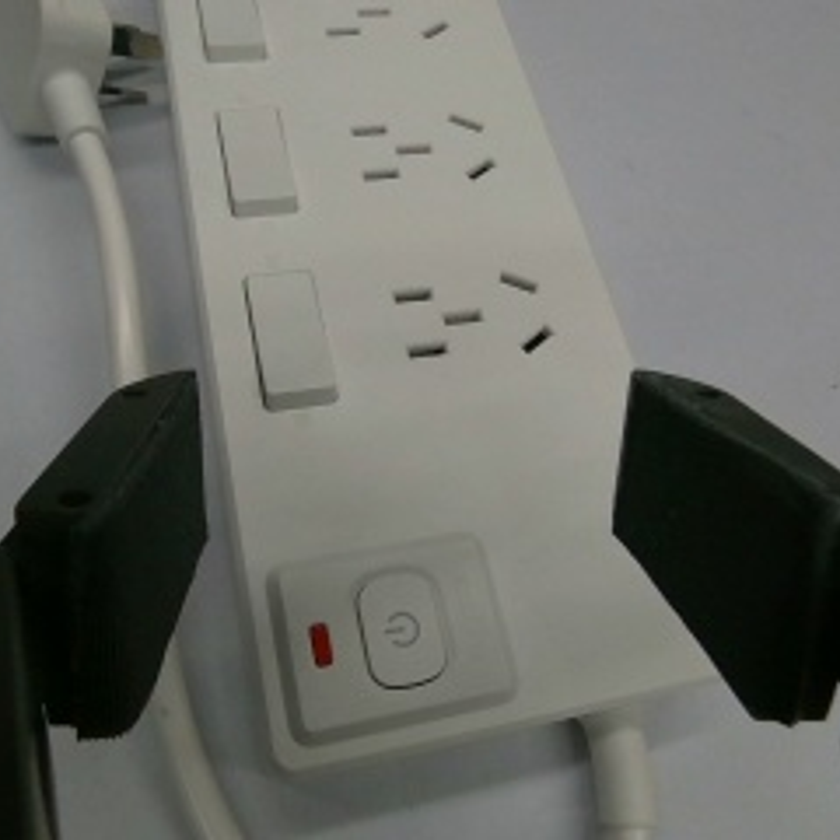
Input: From the camera's spot, on which side of the white power strip should I tell someone to look for the plug, right or left?
Output: Left.
Input: Moving your eyes downward from the top of the picture, which do you hit first: the power button at (404,631) or the plug?
Output: The plug.
Input: If a curtain were drawn across the photo starting from the left edge, would the plug be hidden before the centre is?
Output: Yes.
